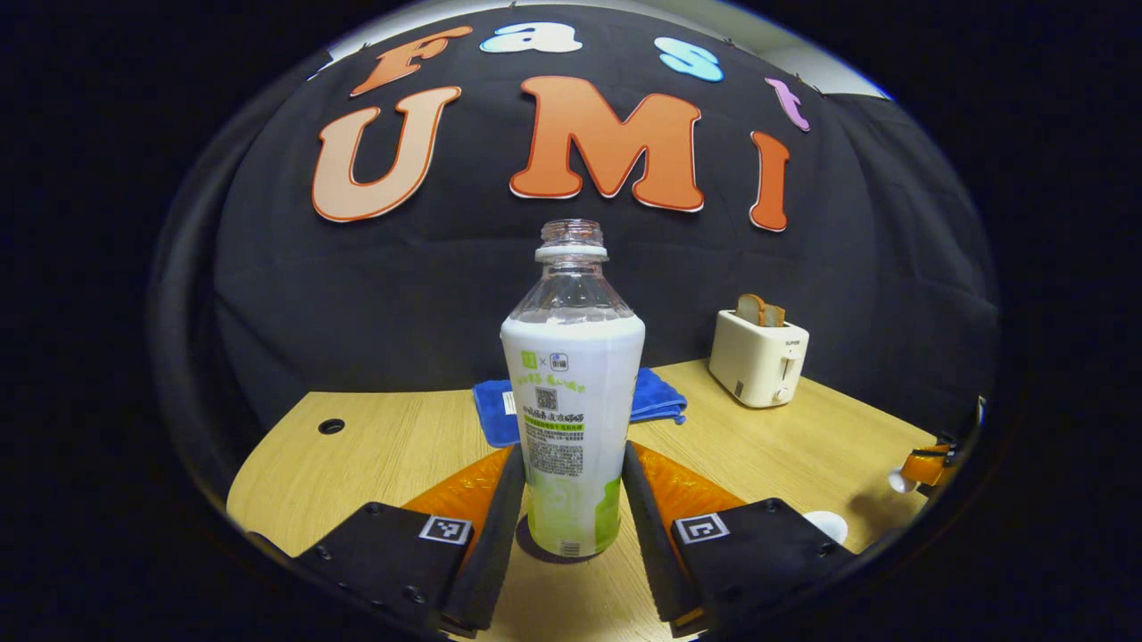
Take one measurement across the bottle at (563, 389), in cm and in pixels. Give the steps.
True size ≈ 5.0 cm
Endpoints: (511, 382), (633, 399)
Size in pixels = √((633 - 511)² + (399 - 382)²) = 123 px
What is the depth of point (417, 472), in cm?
28.5
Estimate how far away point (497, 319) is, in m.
0.504
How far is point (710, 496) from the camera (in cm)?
8.2
